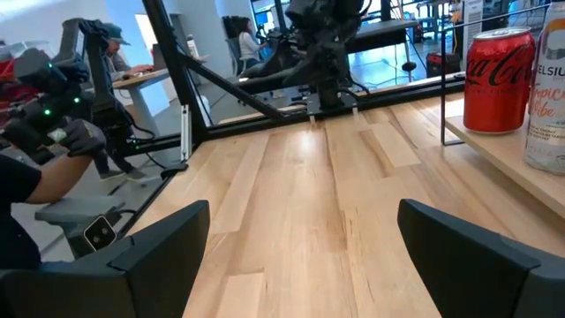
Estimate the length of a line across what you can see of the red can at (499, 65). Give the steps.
True span ≈ 12.3 cm
Edges: (494, 132), (503, 28)
Apparent span = √((503 − 494)² + (132 − 28)²) = 104 px
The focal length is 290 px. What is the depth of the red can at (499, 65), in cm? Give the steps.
Depth = focal length × true span ÷ apparent span = 290 × 12.3 ÷ 104 = 34.3 cm
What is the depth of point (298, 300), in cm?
26.8
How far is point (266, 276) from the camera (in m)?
0.305
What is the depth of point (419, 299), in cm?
24.2
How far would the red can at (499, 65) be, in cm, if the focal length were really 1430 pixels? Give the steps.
Depth = focal length × true span ÷ apparent span = 1430 × 12.3 ÷ 104 = 169.1 cm
